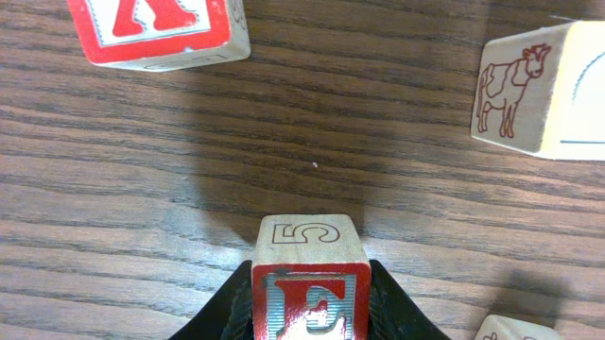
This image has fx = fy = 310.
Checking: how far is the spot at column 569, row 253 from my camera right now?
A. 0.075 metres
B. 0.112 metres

B.

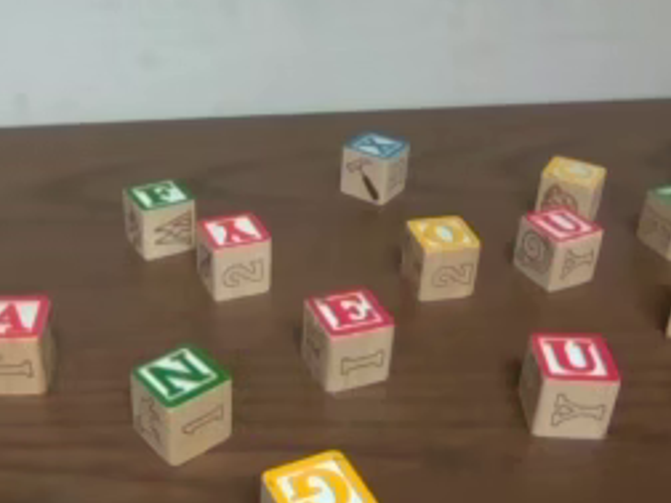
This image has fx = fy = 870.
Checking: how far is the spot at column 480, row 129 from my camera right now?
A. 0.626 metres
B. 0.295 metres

A.

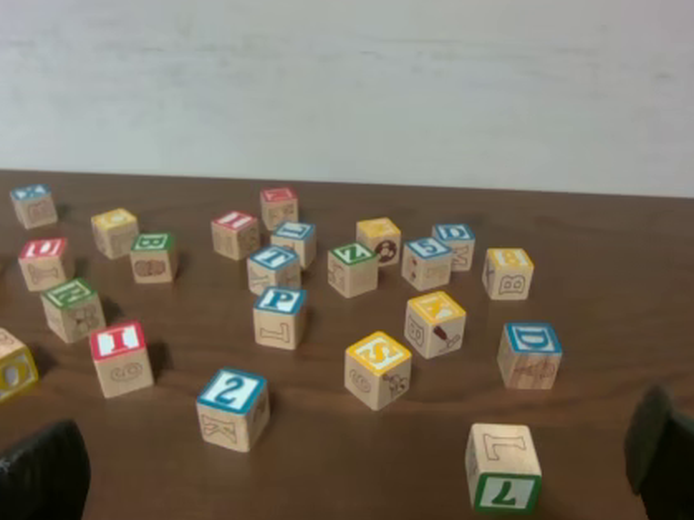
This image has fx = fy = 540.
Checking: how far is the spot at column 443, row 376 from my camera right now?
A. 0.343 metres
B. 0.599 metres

A.

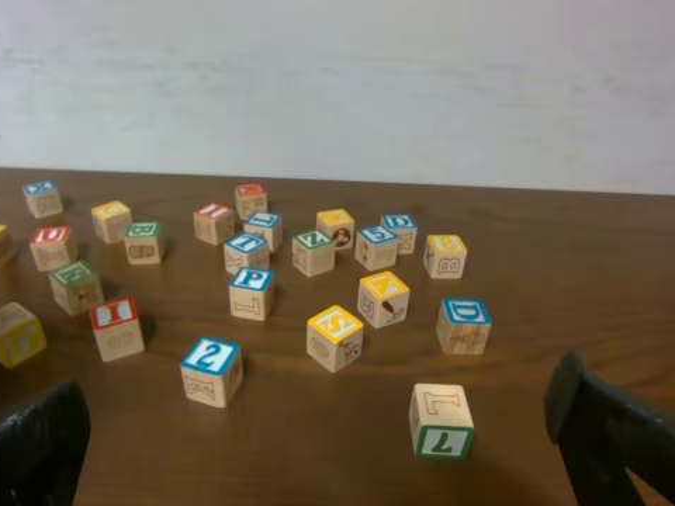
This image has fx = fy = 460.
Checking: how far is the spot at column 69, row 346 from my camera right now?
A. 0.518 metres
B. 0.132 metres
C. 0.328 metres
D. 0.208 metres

C.

